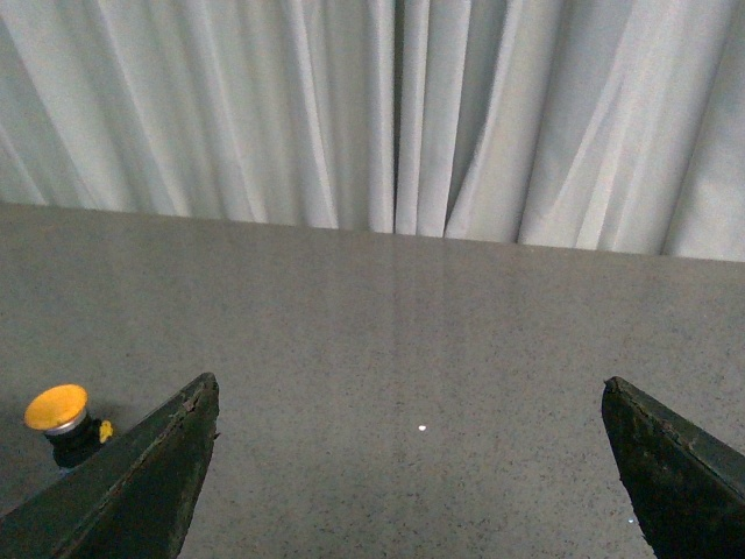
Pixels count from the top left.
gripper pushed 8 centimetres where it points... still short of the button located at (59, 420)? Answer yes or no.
yes
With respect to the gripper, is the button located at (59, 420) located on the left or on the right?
left
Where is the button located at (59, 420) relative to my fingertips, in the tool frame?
22.0 centimetres to the left, 16.5 centimetres down, 14.6 centimetres forward
